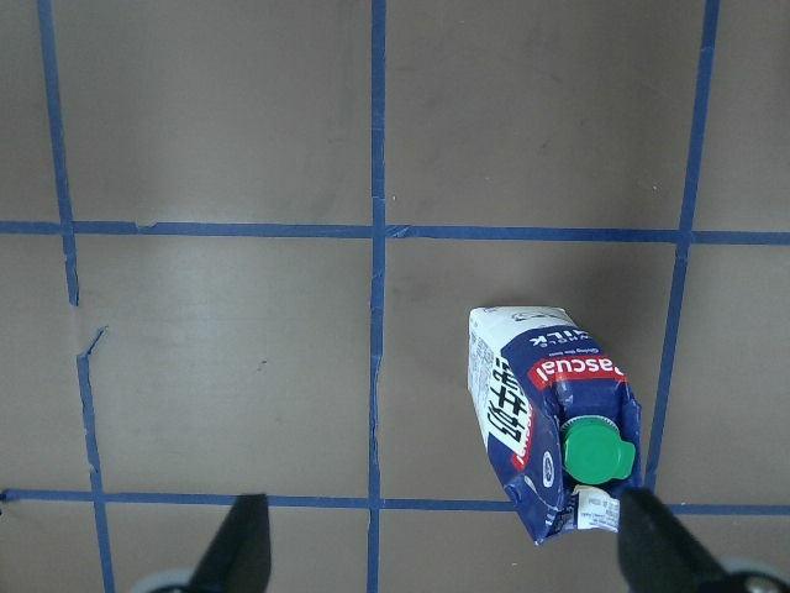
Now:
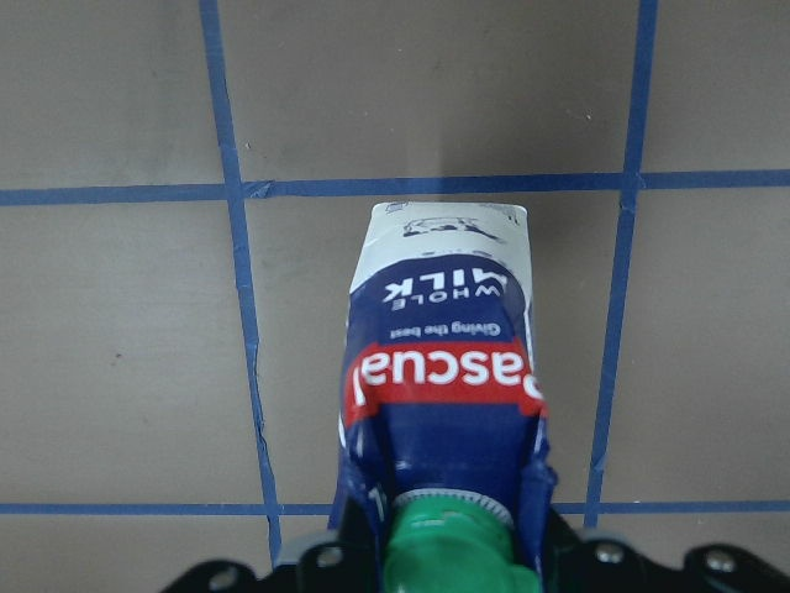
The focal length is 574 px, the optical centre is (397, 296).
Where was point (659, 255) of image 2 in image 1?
[705, 294]
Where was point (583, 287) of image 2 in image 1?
[645, 318]
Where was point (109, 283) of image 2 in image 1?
[267, 301]
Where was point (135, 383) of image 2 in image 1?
[274, 386]
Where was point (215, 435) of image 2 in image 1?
[335, 434]
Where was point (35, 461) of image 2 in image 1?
[174, 454]
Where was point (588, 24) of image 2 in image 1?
[656, 121]
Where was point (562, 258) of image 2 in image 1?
[630, 294]
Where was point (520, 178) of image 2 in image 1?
[601, 231]
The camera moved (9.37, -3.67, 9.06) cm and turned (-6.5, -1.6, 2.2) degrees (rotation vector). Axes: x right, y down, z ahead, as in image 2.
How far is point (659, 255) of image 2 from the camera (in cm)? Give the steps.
Match in image 1: (705, 294)
Lens distortion: small
With the camera's turn undone = (705, 294) rotated by (6.5, 1.6, -2.2) degrees = (727, 216)
Shift in x = 727 − 659 = 68 px
Pixels from centre = 727 − 397 = 330 px
Depth = (focal length × move right − pixels from centre × move ahead) / shift = (574 × 9.37 − 330 × 9.06) / 68 = (5378.38 − 2989.8) / 68 = 2388.58 / 68 = 35.1 cm
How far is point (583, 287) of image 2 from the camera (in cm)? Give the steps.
Match in image 1: (645, 318)
Lens distortion: small
With the camera's turn undone = (645, 318) rotated by (6.5, 1.6, -2.2) degrees = (664, 243)
Shift in x = 664 − 583 = 81 px
Pixels from centre = 664 − 397 = 267 px
Depth = (focal length × move right − pixels from centre × move ahead) / shift = (574 × 9.37 − 267 × 9.06) / 81 = (5378.38 − 2419.02) / 81 = 2959.36 / 81 = 36.5 cm
